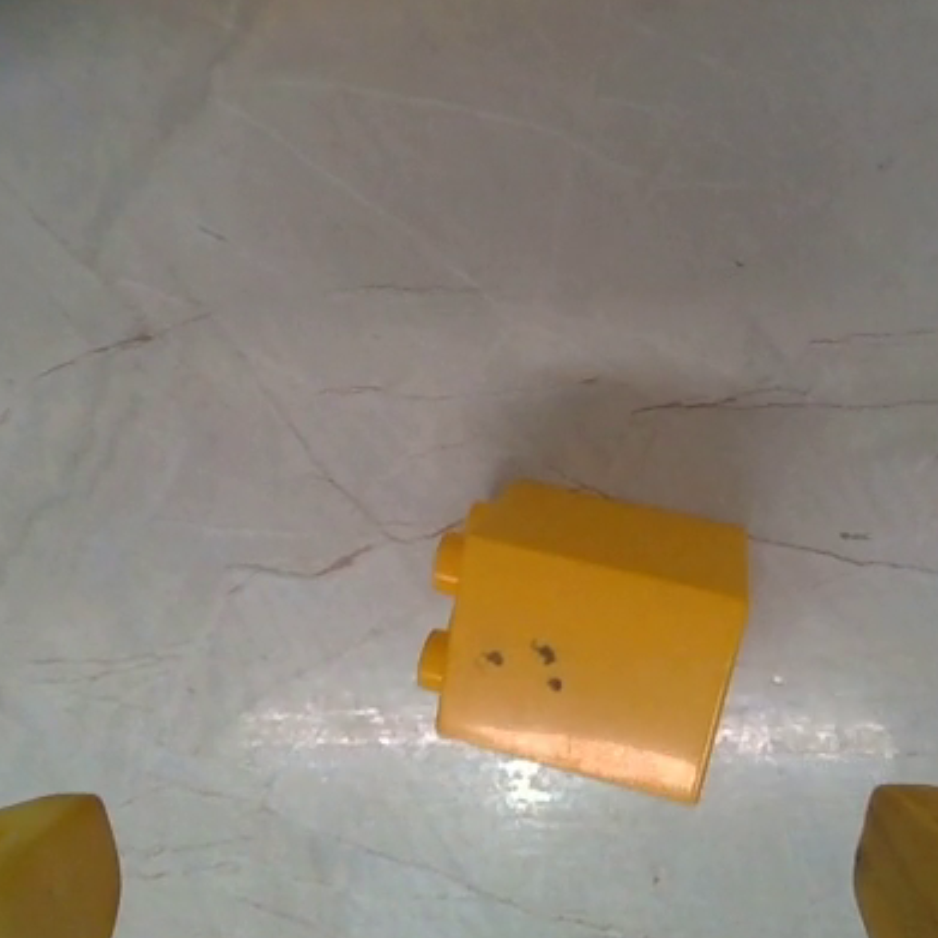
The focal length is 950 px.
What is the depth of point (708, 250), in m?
0.141
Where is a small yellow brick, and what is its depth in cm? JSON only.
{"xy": [596, 636], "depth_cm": 12.7}
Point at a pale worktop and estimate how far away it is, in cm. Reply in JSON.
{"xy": [912, 197], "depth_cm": 13.2}
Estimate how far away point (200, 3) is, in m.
0.151
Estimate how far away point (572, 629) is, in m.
0.127
